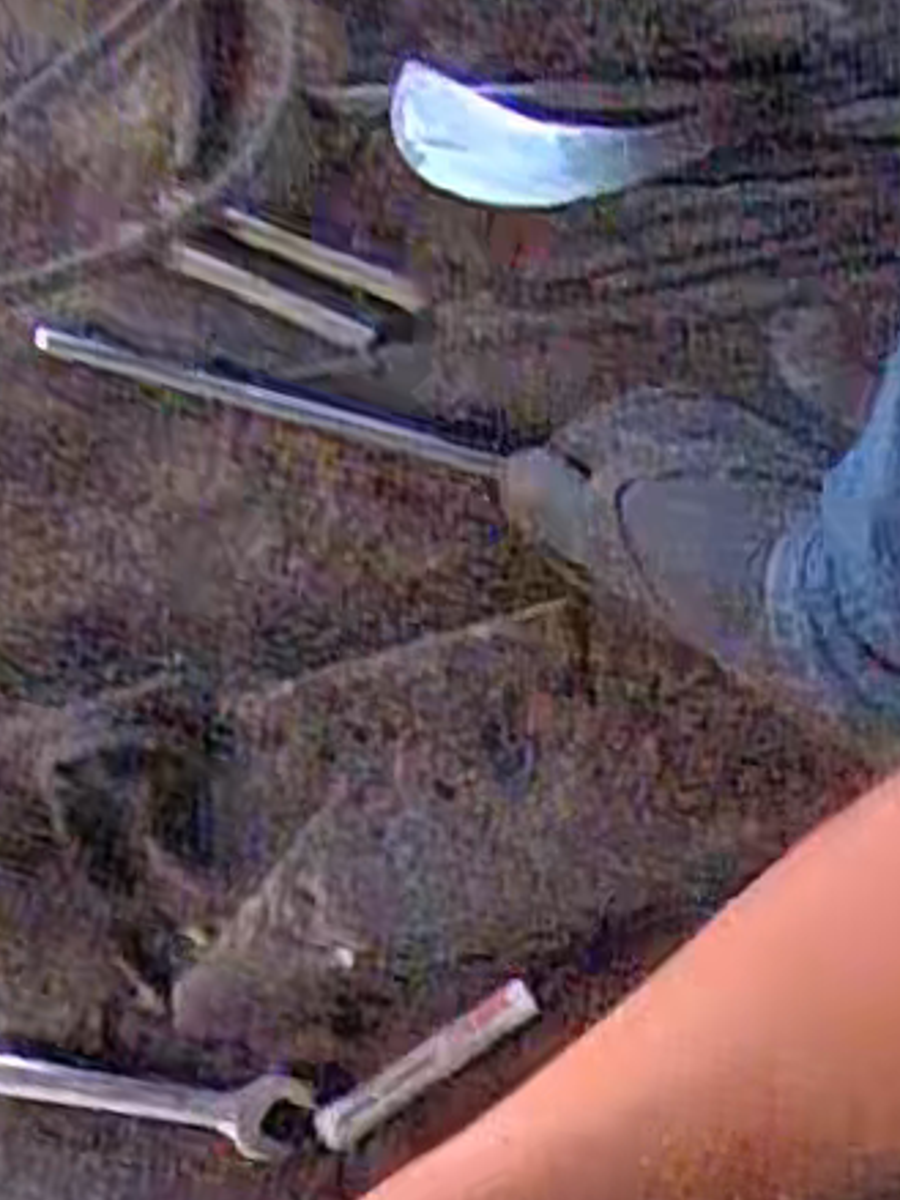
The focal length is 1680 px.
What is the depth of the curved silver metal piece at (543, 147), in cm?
78.7
